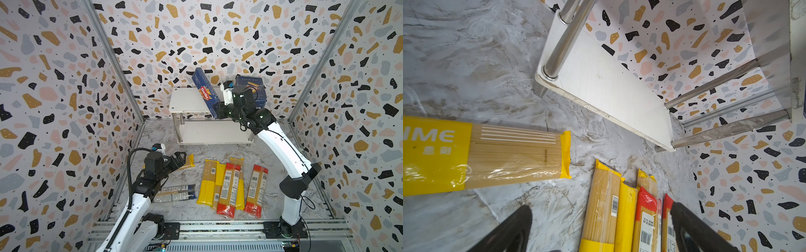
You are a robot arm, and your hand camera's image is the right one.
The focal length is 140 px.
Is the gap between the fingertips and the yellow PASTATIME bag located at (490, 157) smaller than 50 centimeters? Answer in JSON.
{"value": true}
